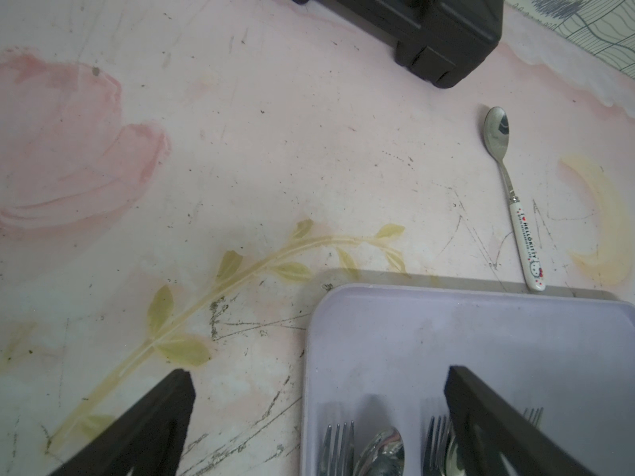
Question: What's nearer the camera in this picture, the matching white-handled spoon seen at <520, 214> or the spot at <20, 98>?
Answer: the spot at <20, 98>

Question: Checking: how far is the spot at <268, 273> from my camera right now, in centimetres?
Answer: 18.6 centimetres

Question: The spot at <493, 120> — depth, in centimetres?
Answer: 27.2 centimetres

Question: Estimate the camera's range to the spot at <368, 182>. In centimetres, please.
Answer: 22.6 centimetres

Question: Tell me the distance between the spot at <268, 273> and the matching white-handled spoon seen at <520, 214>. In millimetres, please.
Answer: 250 millimetres

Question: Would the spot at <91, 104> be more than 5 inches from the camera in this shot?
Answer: yes

